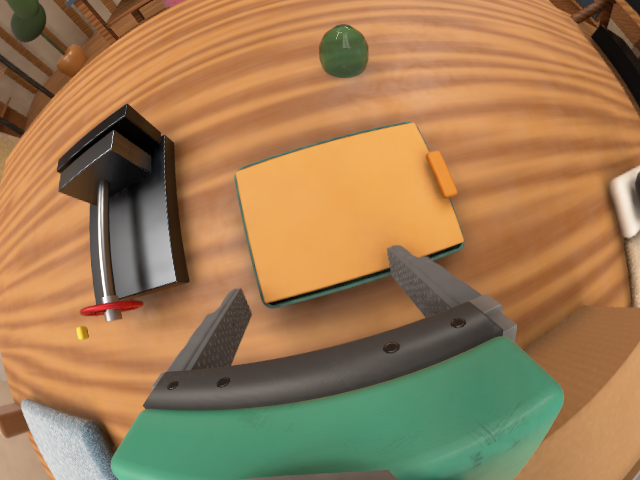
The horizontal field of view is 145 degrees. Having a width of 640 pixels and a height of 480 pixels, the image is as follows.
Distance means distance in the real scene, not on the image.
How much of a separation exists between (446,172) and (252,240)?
169mm

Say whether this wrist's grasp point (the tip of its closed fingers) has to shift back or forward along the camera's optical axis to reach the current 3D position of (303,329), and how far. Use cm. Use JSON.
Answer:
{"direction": "forward", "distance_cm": 4.2}

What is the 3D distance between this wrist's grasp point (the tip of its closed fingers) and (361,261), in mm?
38

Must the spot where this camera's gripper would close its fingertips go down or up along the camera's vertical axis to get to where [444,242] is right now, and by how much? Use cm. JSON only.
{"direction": "up", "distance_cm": 3.0}

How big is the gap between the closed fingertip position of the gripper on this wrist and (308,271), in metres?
0.015

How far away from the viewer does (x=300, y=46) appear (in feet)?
0.924

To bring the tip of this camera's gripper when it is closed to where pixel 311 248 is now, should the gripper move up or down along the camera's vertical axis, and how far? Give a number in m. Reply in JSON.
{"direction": "up", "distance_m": 0.025}

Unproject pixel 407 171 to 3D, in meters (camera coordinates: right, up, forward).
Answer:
(0.074, 0.058, 0.200)

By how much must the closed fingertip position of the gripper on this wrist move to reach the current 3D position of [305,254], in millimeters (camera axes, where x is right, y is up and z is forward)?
(-9, 21, 13)

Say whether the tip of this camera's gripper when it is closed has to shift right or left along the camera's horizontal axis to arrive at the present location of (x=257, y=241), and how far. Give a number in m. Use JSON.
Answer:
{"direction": "left", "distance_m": 0.048}

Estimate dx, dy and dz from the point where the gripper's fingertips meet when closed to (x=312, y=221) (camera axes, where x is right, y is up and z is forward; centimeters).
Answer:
(-0.4, 4.6, 1.6)

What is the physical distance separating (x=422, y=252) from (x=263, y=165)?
0.152 metres

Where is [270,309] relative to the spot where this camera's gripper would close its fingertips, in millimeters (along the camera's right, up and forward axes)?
(-45, -34, 48)

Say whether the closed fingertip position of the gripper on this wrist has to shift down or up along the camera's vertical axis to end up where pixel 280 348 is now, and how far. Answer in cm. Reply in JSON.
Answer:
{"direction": "down", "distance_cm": 7.2}

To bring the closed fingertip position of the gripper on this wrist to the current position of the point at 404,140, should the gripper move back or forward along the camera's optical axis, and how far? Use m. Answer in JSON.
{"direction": "forward", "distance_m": 0.021}

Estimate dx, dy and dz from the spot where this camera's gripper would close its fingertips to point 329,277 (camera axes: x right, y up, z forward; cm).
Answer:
(1.0, 0.3, 0.9)

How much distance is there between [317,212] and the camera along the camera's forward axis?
20.0 cm

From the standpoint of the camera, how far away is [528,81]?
0.821ft

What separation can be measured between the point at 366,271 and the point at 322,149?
0.357ft

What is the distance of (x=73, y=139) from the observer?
309 mm
